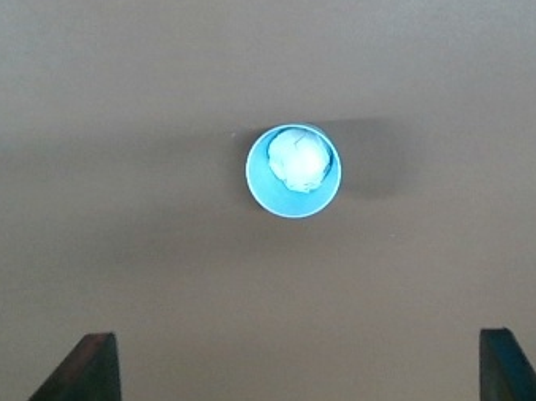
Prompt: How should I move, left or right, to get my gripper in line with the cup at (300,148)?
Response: Left

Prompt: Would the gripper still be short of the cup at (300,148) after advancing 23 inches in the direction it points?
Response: No

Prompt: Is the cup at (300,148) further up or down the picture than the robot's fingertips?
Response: Up

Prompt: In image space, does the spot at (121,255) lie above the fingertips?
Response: Yes

